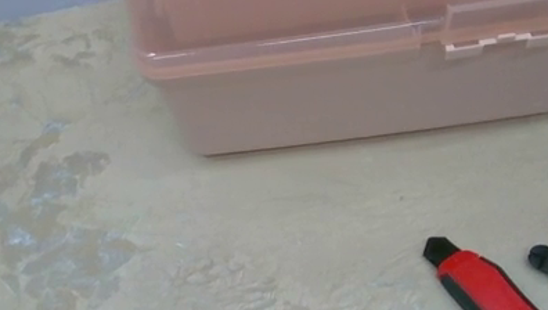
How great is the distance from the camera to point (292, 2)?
0.346 meters

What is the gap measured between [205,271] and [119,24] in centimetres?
26.3

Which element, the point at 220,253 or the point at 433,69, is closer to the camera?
the point at 433,69

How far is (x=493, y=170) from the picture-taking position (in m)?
0.424

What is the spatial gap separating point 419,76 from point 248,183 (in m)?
0.140

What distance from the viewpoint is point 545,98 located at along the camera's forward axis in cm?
41.9

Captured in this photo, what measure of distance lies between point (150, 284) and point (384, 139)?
0.649ft

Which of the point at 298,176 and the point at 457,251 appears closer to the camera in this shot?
the point at 457,251

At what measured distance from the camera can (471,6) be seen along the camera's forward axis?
0.336m

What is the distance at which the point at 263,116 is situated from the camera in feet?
1.324

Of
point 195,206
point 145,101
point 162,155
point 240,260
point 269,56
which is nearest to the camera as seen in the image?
point 269,56

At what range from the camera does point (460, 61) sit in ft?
1.216

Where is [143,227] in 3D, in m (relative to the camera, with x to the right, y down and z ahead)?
(-0.094, 0.052, 0.423)

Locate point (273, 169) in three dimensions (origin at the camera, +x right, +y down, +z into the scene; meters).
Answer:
(-0.001, 0.011, 0.441)

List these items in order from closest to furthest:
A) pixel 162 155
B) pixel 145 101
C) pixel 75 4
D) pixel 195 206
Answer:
pixel 195 206
pixel 162 155
pixel 145 101
pixel 75 4

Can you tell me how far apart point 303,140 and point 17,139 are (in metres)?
0.234

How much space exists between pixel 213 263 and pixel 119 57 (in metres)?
0.220

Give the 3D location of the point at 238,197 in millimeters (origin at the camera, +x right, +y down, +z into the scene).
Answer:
(-26, 31, 430)

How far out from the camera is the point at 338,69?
14.45 inches

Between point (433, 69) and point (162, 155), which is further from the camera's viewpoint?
point (162, 155)

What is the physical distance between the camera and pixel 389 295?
378 millimetres

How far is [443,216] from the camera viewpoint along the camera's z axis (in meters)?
0.407

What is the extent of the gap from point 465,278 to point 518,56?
0.137 m
